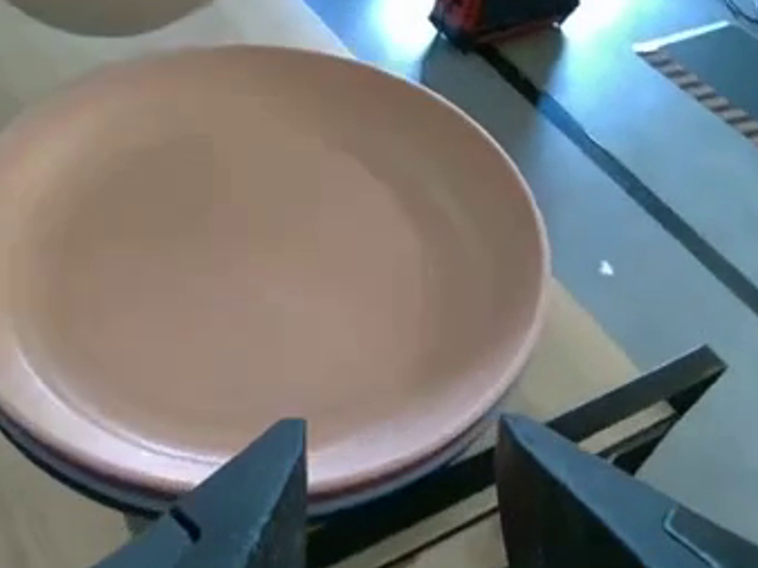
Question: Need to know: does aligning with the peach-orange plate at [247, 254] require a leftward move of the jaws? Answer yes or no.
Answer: yes

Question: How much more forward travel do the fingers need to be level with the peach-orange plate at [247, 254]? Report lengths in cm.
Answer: 16.5 centimeters

